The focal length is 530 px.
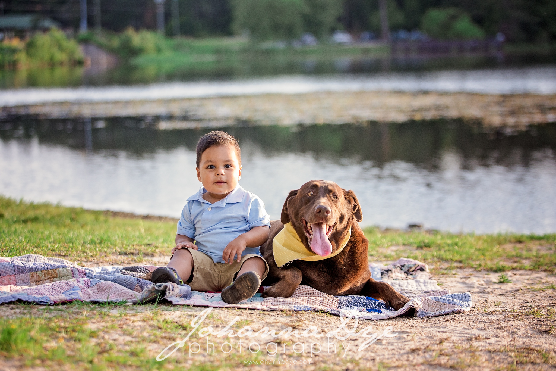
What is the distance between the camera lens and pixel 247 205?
14.9 ft

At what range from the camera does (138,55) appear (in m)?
71.2

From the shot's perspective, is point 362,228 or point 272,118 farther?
point 272,118

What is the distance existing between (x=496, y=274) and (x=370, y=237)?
2181 millimetres

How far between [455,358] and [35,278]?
325 centimetres

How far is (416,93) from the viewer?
2791 centimetres

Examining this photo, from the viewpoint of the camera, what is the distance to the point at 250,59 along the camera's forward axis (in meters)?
69.1

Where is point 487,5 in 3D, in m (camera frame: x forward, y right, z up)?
(75.81, 29.90, 25.69)

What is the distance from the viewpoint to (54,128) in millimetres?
20219

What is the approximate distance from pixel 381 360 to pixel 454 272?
9.51ft

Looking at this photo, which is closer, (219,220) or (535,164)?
(219,220)

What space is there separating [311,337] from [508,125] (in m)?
17.5

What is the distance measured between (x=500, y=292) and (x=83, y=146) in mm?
14586

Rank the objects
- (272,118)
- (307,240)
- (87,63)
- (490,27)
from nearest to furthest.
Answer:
(307,240) → (272,118) → (87,63) → (490,27)

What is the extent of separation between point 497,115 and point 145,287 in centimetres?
1945

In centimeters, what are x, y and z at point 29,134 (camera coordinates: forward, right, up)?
(1902, -890, 182)

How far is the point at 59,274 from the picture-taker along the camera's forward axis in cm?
438

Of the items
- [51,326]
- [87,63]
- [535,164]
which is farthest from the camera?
[87,63]

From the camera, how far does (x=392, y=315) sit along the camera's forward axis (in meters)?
3.99

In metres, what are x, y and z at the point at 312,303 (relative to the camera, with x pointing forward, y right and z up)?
(4.03, 0.26, -0.90)

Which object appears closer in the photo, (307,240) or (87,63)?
(307,240)

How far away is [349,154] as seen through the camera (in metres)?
15.0

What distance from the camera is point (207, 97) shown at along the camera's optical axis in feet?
93.4
